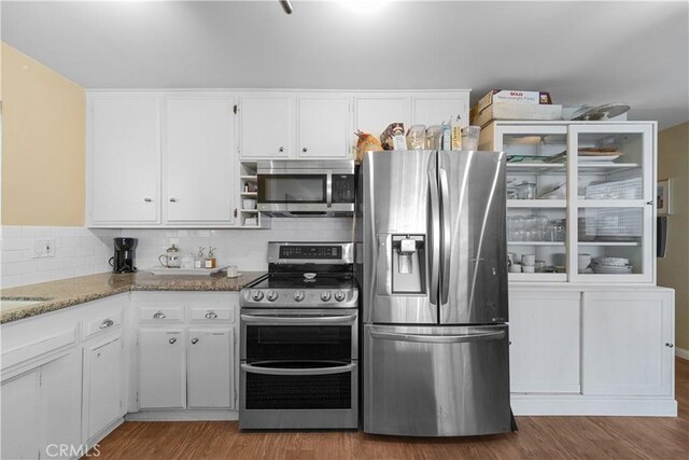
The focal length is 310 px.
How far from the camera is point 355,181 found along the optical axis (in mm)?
2438

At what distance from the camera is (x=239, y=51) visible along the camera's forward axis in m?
1.96

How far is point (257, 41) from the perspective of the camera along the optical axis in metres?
1.87

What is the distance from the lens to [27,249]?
2008mm

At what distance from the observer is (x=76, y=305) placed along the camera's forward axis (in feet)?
5.39

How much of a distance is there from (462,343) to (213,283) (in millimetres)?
1626

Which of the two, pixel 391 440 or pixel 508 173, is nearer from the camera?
pixel 391 440

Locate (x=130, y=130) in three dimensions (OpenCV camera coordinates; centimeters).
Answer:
(-170, -79, 248)

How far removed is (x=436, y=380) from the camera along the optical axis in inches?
72.6

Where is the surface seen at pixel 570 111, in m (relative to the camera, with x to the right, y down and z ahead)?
(1.94, -1.02, 2.68)

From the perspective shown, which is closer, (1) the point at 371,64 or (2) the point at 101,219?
(1) the point at 371,64

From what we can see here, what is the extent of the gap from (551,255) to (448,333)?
130cm

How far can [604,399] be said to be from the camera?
2186 millimetres

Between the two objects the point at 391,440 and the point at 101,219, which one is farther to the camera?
the point at 101,219

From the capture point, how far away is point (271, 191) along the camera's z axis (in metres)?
2.31

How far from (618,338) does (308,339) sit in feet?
7.14

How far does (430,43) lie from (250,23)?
1.04 metres

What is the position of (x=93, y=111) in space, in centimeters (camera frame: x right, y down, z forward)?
(-199, -94, 246)

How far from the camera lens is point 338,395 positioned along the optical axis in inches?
76.5

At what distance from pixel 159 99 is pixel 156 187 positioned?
27.5 inches

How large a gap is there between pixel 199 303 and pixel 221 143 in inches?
48.9
